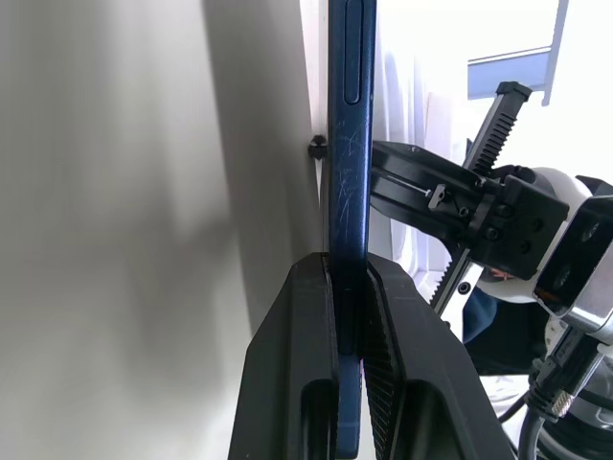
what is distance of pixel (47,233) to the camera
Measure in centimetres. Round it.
6 centimetres.
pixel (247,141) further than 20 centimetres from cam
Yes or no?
No.
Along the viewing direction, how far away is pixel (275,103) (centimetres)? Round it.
11 centimetres.
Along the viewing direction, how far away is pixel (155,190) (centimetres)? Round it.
8 centimetres.
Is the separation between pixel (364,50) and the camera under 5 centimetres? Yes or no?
No.
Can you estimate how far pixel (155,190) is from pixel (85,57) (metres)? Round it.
0.03 metres.
